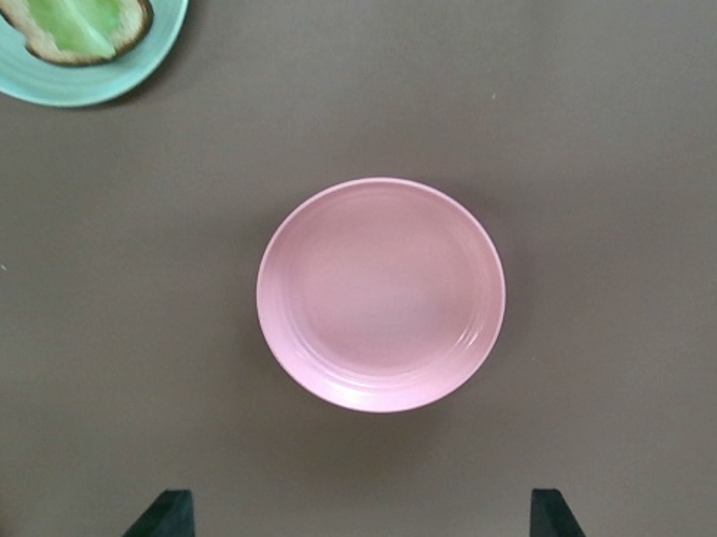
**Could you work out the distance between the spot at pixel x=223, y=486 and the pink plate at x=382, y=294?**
Best guess: 243 mm.

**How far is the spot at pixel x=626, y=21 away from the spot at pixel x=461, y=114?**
137 mm

